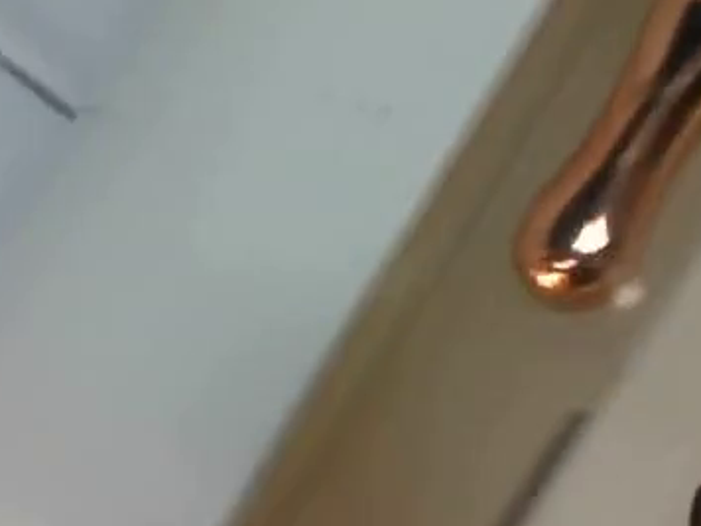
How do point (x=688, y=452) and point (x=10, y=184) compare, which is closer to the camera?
point (x=688, y=452)

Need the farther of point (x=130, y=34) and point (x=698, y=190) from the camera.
point (x=130, y=34)

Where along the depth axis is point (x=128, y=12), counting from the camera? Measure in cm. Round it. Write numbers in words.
fifty centimetres

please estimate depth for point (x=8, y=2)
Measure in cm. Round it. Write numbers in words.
forty-five centimetres

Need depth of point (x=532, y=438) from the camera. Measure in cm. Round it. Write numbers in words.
forty-one centimetres

